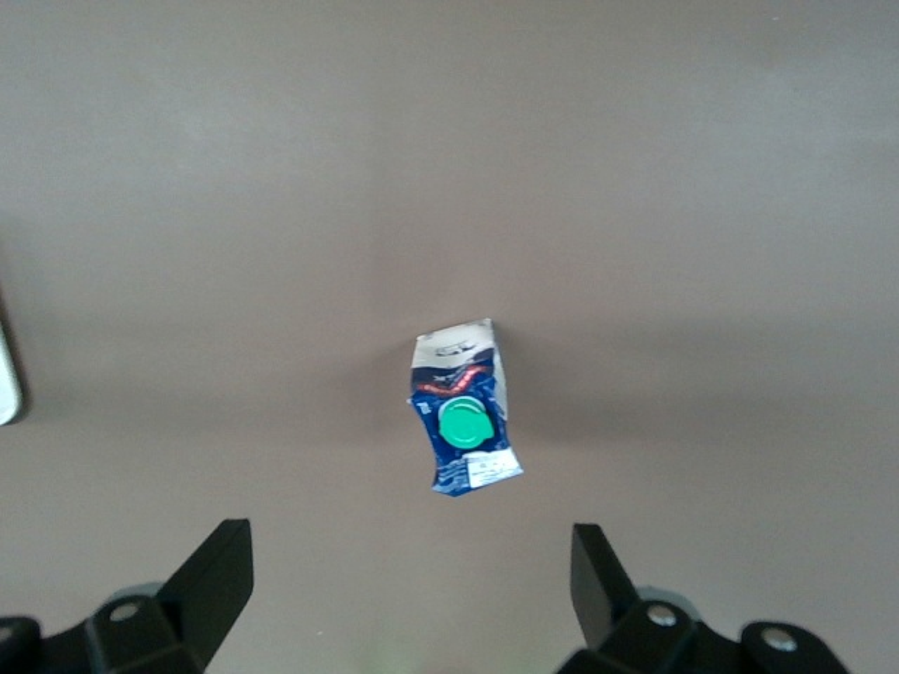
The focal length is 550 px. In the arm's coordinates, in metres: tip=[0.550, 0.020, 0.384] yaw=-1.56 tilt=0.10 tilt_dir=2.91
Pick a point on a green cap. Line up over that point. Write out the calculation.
Green cap: pixel (467, 427)
Where the gripper would land: (446, 318)
Gap right in the image ~ 0.017 m
Gap up in the image ~ -0.038 m
Image right, in the arm's axes = (cos(yaw), sin(yaw)) = (cos(-1.56), sin(-1.56)) = (0.011, -1.000)
Image up, in the arm's axes = (-sin(yaw), cos(yaw)) = (1.000, 0.011)
Move = gap right * image right + gap up * image up = 0.017 * (0.011, -1.000) + (-0.038) * (1.000, 0.011) = (-0.038, -0.017) m
Goal = tip + move = (0.550, 0.020) + (-0.038, -0.017) = (0.512, 0.003) m
Distance to move = sqrt((-0.038)**2 + (-0.017)**2) = 0.042 m
Lined up already (within 0.02 m)? 0.042 >= 0.02, so no
